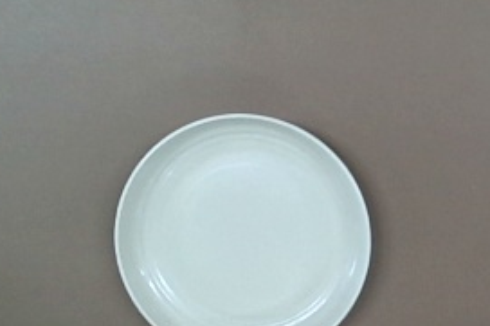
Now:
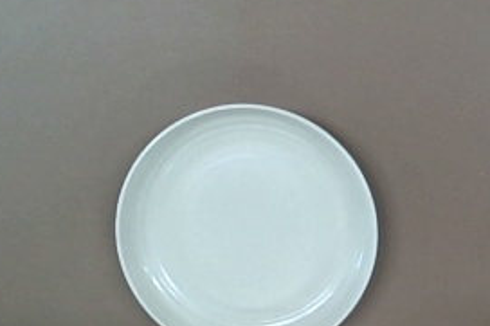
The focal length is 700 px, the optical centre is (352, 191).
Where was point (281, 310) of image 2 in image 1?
[275, 317]
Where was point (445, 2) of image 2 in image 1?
[441, 20]
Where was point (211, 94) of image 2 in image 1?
[212, 104]
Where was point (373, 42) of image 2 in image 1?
[371, 57]
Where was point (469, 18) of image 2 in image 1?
[463, 36]
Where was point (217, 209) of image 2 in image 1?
[214, 216]
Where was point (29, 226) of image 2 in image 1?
[30, 229]
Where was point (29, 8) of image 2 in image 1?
[37, 16]
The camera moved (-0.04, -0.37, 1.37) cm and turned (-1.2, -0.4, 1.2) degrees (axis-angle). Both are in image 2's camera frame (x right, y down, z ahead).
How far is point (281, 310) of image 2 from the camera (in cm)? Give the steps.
In image 1: (275, 317)
Lens distortion: small
Corrected for the turn = (275, 317) rotated by (1.2, 0.4, -1.2) degrees = (283, 303)
Shift in y = 303 - 310 = -7 px, too small to triangulate
Depth by eye: about 55.8 cm
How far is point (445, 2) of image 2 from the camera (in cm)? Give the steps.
In image 1: (441, 20)
Lens distortion: small
Corrected for the turn = (441, 20) rotated by (1.2, 0.4, -1.2) degrees = (443, 2)
Shift in x = 443 - 445 = -2 px, too small to triangulate
Depth by eye: about 52.0 cm
